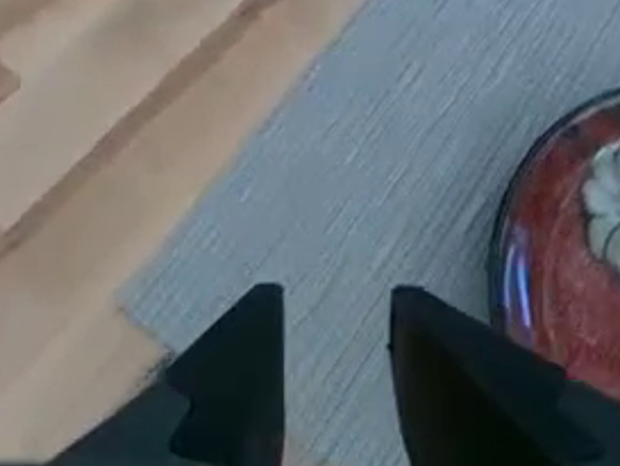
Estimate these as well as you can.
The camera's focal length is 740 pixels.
Query: Answer this for the image: the point at (507, 464) closer to the camera than the point at (116, 162)? True or false?
Result: true
Query: Could you estimate how far the point at (48, 194) is from the camera?
Result: 11.8 in
Query: Which one's nearer, the point at (423, 362) or the point at (473, 107)?
Result: the point at (423, 362)
Query: need distance the point at (507, 464) to the point at (116, 162)
Result: 10.4 in
Query: how far away is the point at (12, 69) from the camera in this shot
Result: 12.5 in
Query: Looking at this photo, what's the depth of the point at (496, 212)?
Result: 12.8 in
